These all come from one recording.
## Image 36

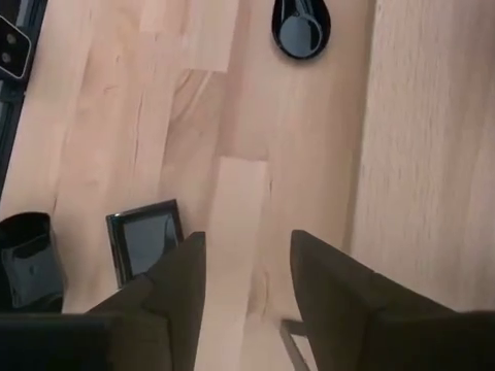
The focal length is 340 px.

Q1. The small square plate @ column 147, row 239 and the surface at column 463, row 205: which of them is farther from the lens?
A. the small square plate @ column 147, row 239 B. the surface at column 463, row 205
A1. A. the small square plate @ column 147, row 239

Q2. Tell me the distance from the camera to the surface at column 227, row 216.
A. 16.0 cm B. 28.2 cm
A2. B. 28.2 cm

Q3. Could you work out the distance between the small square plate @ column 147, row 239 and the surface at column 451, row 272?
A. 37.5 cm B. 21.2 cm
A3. B. 21.2 cm

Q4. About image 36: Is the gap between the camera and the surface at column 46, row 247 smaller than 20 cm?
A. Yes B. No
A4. B. No

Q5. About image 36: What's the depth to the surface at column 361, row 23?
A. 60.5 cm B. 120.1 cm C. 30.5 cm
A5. C. 30.5 cm

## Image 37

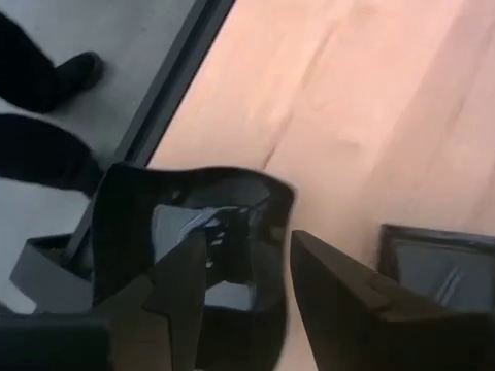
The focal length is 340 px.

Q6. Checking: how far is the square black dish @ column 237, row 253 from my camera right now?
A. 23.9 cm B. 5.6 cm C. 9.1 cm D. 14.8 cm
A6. D. 14.8 cm

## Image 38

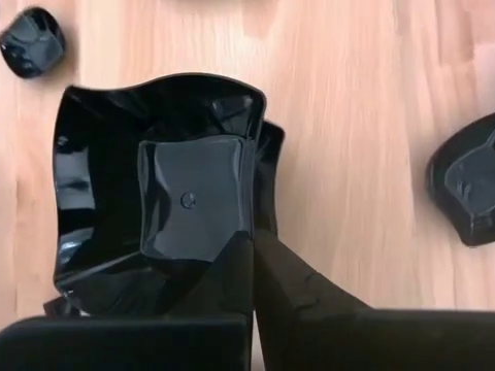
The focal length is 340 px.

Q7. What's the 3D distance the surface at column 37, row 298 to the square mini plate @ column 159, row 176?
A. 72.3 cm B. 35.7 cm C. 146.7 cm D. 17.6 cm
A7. B. 35.7 cm

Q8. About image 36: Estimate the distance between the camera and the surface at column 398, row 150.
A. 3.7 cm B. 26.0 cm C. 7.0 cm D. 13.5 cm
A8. D. 13.5 cm

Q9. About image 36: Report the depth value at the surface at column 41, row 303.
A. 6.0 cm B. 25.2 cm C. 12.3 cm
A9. B. 25.2 cm

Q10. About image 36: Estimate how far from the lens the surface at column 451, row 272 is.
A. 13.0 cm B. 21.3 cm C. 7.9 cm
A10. A. 13.0 cm

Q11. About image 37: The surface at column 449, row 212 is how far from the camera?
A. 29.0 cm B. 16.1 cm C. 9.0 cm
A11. B. 16.1 cm

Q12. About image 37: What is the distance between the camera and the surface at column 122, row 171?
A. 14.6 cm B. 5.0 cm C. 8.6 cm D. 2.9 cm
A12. A. 14.6 cm

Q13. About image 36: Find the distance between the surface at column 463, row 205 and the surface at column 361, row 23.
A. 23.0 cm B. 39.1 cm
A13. A. 23.0 cm

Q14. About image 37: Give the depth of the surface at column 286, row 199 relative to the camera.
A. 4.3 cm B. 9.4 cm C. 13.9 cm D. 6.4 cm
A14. C. 13.9 cm

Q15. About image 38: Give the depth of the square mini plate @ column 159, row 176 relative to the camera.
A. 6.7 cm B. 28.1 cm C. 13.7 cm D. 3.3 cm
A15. C. 13.7 cm

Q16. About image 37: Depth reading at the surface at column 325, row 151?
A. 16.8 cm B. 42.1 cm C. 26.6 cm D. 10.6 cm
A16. A. 16.8 cm

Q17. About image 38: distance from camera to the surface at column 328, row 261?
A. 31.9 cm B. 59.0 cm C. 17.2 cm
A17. C. 17.2 cm

